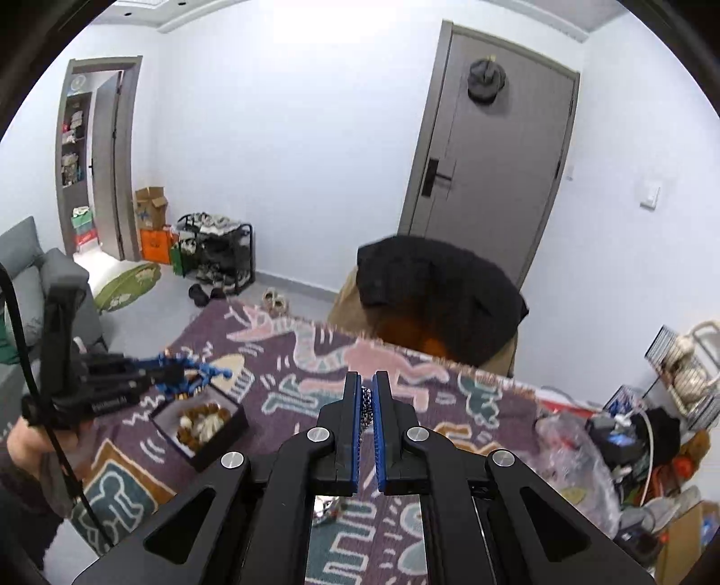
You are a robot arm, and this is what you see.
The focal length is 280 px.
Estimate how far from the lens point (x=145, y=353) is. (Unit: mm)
About 1249 mm

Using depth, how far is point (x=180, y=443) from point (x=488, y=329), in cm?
About 70.0 cm

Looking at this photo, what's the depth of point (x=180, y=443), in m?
About 0.309 m

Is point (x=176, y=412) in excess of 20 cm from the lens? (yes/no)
Yes

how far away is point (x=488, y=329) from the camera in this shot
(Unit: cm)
About 65.6 cm

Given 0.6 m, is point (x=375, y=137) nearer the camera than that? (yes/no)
No

